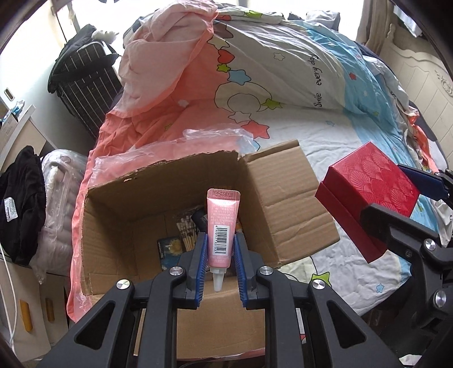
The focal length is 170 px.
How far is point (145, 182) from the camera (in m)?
0.24
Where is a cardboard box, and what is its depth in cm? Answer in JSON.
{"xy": [128, 212], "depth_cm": 30.4}
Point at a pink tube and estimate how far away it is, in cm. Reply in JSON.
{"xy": [222, 201], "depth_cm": 12.6}
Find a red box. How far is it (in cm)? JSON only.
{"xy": [365, 178], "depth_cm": 8.3}
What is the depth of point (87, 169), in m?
0.39
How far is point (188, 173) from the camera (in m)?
0.25
